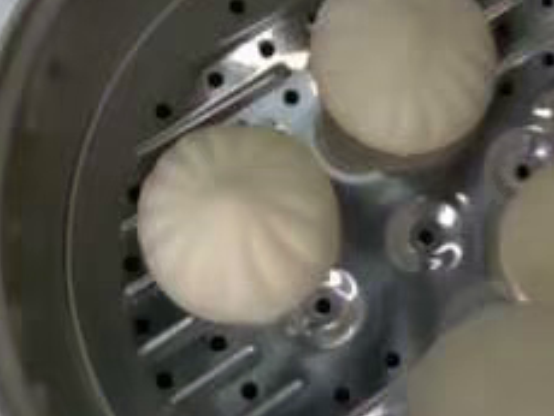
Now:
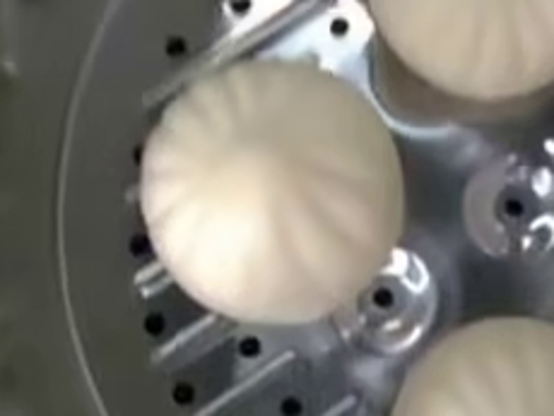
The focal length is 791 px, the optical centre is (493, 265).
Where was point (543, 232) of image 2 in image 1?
[448, 254]
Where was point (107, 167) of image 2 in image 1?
[107, 203]
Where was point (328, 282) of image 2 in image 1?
[284, 294]
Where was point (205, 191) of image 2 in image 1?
[191, 224]
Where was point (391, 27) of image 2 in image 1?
[331, 100]
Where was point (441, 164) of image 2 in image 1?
[369, 203]
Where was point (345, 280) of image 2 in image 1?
[296, 292]
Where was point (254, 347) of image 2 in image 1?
[221, 343]
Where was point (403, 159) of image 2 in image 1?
[340, 199]
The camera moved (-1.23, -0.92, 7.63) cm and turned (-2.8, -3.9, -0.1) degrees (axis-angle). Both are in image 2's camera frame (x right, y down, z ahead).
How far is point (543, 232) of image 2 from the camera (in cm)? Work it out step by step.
In image 1: (448, 254)
Lens distortion: small
With the camera's turn undone = (448, 254) rotated by (2.8, 3.9, 0.1) degrees = (502, 215)
Disparity in x = 502 - 543 = -41 px
Pixels from centre = 502 - 493 = 9 px
Depth = (focal length * move right - pixels from centre * move ahead) / disparity = (791 * (-1.23) - 9 * 7.63) / (-41) = (-972.93 - 68.67) / (-41) = -1041.6 / (-41) = 25.4 cm
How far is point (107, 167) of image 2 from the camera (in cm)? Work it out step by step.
In image 1: (107, 203)
Lens distortion: small
With the camera's turn undone = (107, 203) rotated by (2.8, 3.9, 0.1) degrees = (170, 166)
Disparity in x = 170 - 107 = 63 px
Pixels from centre = 170 - 493 = -323 px
Depth = (focal length * move right - pixels from centre * move ahead) / disparity = (791 * (-1.23) - (-323) * 7.63) / 63 = (-972.93 - (-2464.49)) / 63 = 1491.56 / 63 = 23.7 cm
